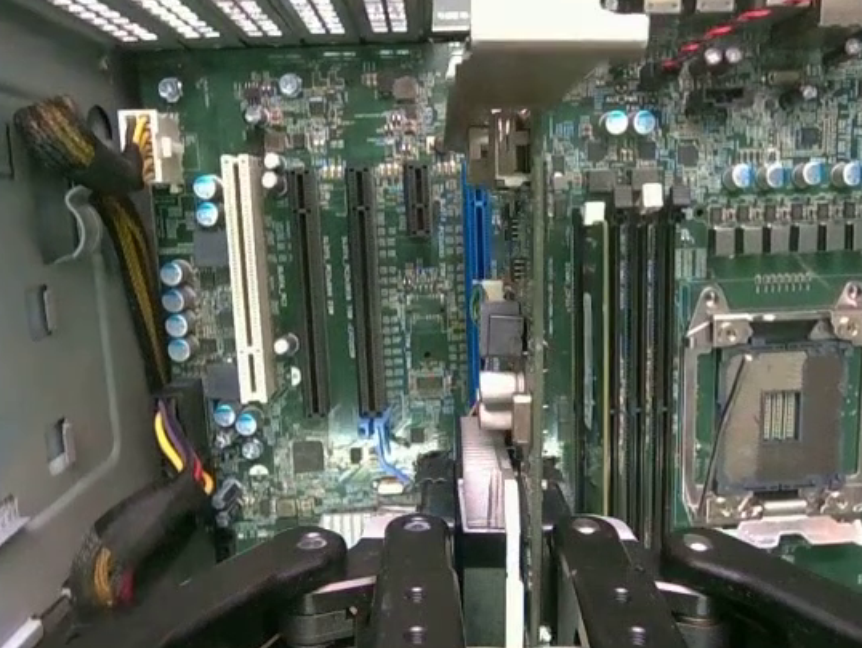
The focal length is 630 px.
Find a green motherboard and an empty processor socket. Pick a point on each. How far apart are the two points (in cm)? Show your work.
Green motherboard: at (358, 109), depth ≈ 22.3 cm
Empty processor socket: at (776, 414), depth ≈ 24.4 cm
Gap in the image plane ≈ 19.5 cm
Depth gap = 24.4 - 22.3 = 2.1 cm
Straight-line distance = √(gap in the image plane² + depth gap²) = √(19.5² + 2.1²) = 19.6 cm
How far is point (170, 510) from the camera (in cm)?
17.9
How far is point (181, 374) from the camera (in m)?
0.23
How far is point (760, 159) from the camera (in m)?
0.23
